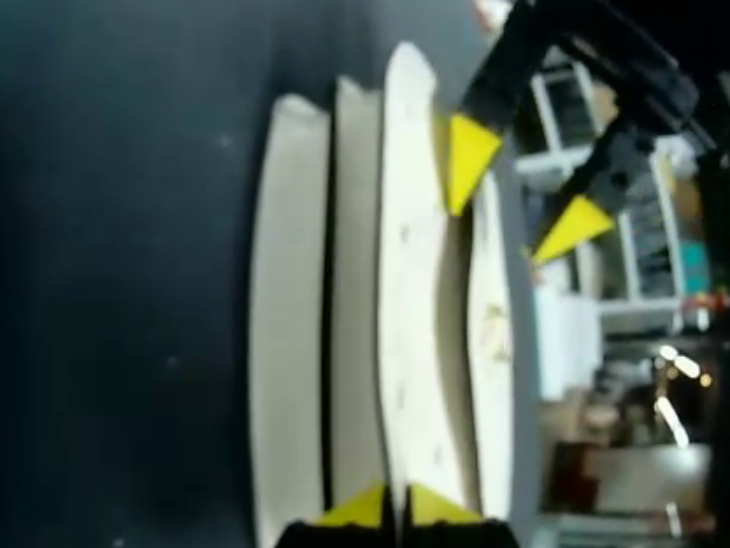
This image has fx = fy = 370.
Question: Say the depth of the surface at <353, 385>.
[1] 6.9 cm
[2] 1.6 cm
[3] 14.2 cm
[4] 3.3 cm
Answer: 3

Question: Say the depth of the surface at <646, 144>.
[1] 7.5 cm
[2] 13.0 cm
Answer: 2

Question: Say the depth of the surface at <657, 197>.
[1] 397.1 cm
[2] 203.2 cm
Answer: 2

